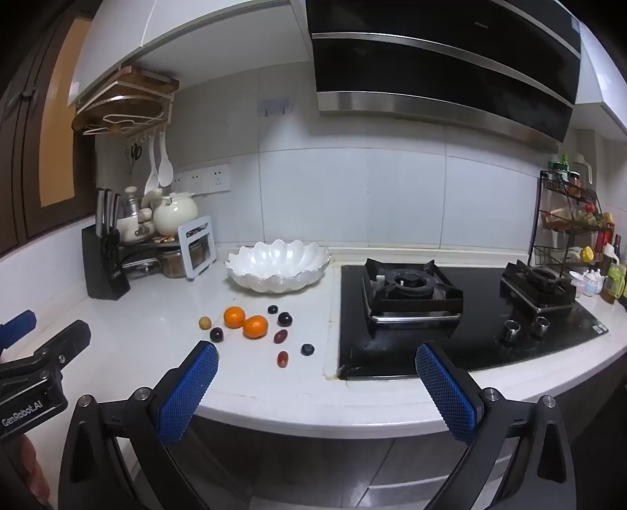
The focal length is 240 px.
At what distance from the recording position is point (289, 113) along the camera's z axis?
628mm

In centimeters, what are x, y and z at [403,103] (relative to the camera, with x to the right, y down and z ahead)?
(22.8, -43.5, 49.6)

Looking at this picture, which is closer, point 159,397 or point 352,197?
point 159,397

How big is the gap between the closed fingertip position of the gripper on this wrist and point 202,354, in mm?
63

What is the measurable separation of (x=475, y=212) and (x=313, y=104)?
63.4 centimetres

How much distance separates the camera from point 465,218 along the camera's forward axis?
0.692 metres

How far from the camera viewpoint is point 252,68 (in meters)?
0.563

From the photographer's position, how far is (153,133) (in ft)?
1.895

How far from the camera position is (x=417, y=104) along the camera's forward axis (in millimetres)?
488

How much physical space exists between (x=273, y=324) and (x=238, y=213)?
0.463 metres

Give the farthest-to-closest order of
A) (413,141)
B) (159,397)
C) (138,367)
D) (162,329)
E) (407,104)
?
(413,141) → (407,104) → (162,329) → (138,367) → (159,397)

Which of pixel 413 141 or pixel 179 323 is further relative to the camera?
pixel 413 141

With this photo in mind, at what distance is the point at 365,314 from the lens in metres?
0.486

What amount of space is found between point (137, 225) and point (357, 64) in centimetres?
81.0

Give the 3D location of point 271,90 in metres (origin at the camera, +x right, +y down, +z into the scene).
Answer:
(-0.143, -0.563, 0.598)

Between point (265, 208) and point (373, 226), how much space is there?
35.0cm

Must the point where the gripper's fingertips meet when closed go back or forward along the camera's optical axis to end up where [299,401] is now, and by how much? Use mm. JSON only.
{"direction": "forward", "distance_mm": 163}

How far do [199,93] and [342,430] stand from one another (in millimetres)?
995

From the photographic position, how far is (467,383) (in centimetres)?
7.0

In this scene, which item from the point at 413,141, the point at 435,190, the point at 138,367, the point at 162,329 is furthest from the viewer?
the point at 435,190

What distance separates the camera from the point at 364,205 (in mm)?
721

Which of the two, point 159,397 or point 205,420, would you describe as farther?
point 205,420

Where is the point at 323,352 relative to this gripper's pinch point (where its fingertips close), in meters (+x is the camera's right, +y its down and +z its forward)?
(0.010, 0.103, 0.258)

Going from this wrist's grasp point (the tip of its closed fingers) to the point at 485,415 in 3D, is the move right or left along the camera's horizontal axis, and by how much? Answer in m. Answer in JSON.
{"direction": "right", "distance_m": 0.054}

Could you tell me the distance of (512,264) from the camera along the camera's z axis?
1.813 ft

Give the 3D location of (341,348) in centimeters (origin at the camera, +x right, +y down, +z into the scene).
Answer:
(4.1, 13.2, 38.9)

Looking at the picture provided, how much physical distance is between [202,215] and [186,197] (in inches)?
5.20
